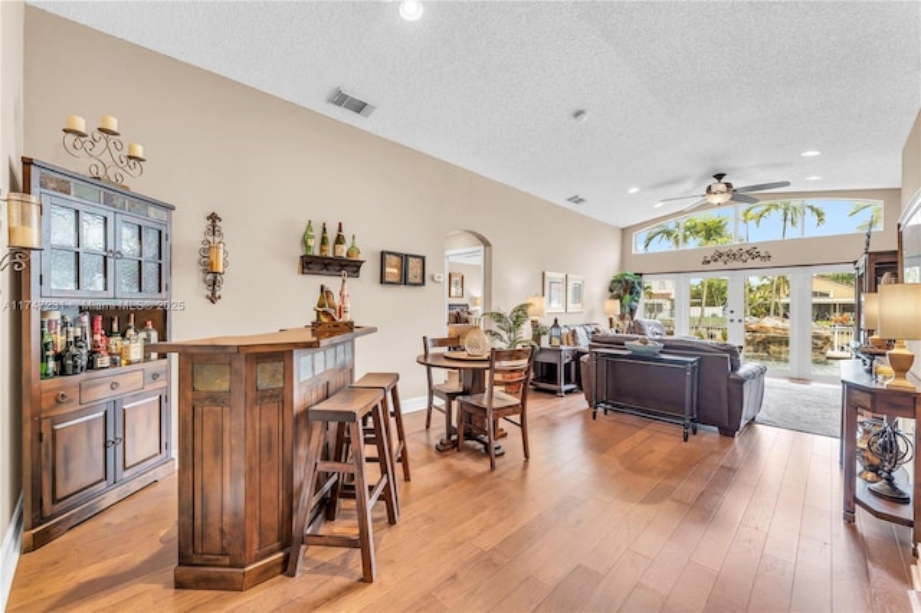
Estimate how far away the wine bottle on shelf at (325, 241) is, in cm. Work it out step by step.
Edges: (324, 222), (324, 256)
Real span ~ 32.7 cm
Span in pixels = 256 - 222 = 34 px
Focal length ~ 390 px
Distance = focal length * real span / span in pixels = 390 * 32.7 / 34 = 375.1 cm
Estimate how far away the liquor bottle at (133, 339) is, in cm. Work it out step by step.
Edges: (131, 313), (131, 364)
Real span ~ 33.6 cm
Span in pixels = 364 - 313 = 51 px
Distance = focal length * real span / span in pixels = 390 * 33.6 / 51 = 256.9 cm
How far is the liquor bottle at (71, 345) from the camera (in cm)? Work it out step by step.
Edges: (71, 322), (71, 375)
Real span ~ 30.2 cm
Span in pixels = 375 - 322 = 53 px
Distance = focal length * real span / span in pixels = 390 * 30.2 / 53 = 222.2 cm
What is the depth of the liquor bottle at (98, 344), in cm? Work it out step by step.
Edges: (99, 314), (99, 368)
Real span ~ 33.0 cm
Span in pixels = 368 - 314 = 54 px
Distance = focal length * real span / span in pixels = 390 * 33.0 / 54 = 238.3 cm
